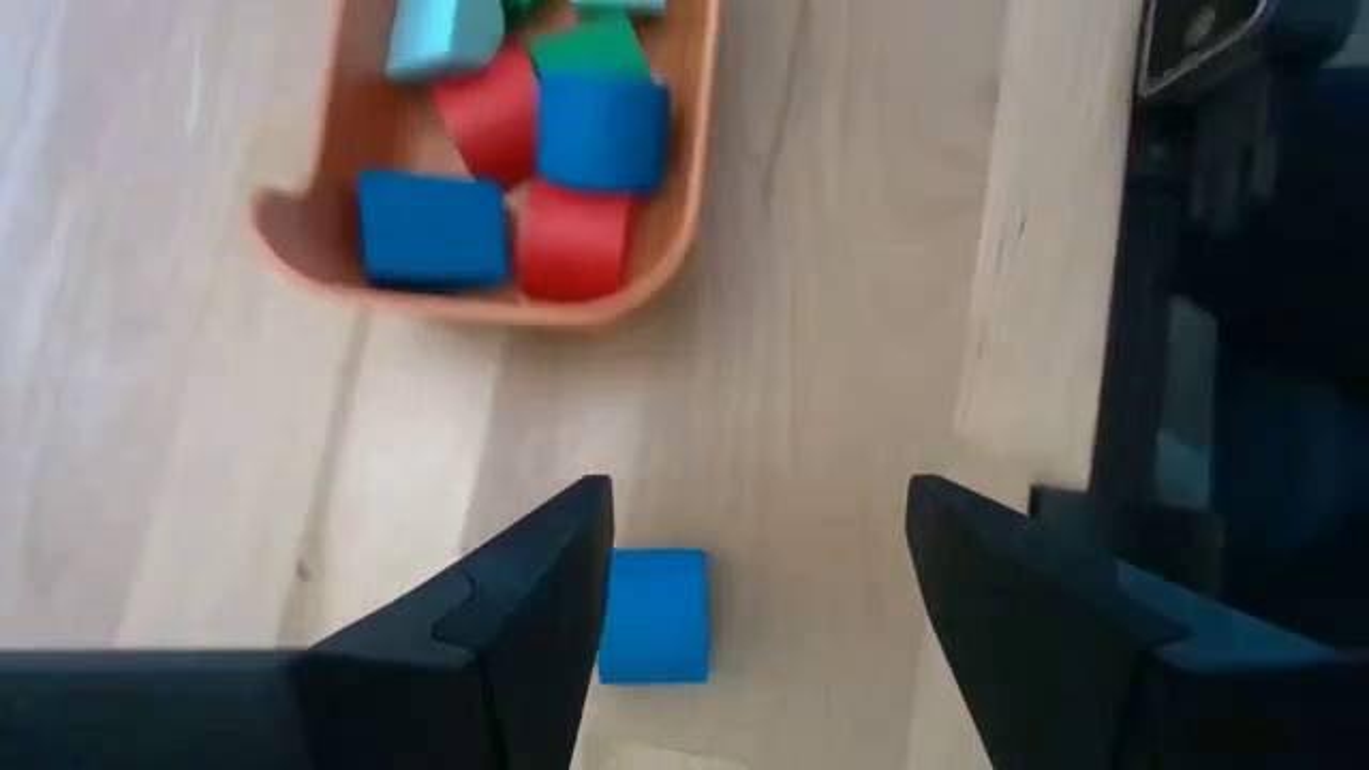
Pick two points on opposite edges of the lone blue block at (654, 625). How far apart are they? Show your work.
True span ~ 3.6 cm
Edge pixels: (654, 548), (654, 683)
Apparent span = 683 - 548 = 135 px
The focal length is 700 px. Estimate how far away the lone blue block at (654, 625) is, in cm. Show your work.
Distance = focal length * true span / apparent span = 700 * 3.6 / 135 = 18.7 cm
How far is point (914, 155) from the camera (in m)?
0.231
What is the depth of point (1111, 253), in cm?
23.1
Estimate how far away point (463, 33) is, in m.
0.194
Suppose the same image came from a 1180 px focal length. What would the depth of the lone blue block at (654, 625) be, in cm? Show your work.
Distance = focal length * true span / apparent span = 1180 * 3.6 / 135 = 31.5 cm
